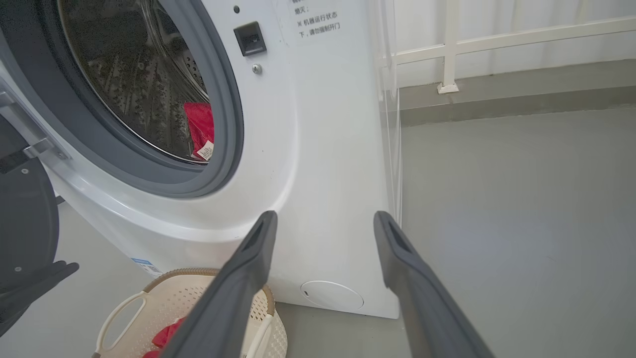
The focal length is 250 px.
1. Tell me which of the steel drum at <139, 74> and the spot at <94, 291> sits nearer to the lens.
the steel drum at <139, 74>
2. Tell me which of the spot at <59, 324> and the spot at <529, 31> sits nearer to the lens.
the spot at <59, 324>
3. Tell me which of the white railing at <497, 45> and the spot at <75, 182> sits nearer to the lens.
the spot at <75, 182>
4. Please tell me the depth of the spot at <516, 43> as seen from the camera.
73.0 cm
5. Please tell me the depth of the spot at <445, 41> as seen from the camera.
78.0 cm
6. Give me the depth of the spot at <533, 135>.
67.9 cm
7. How far do you reckon the steel drum at <139, 74> is from the white railing at <497, 45>?
100.8 cm
8. How far is the spot at <533, 135> from the spot at <516, 43>?
30.7 cm
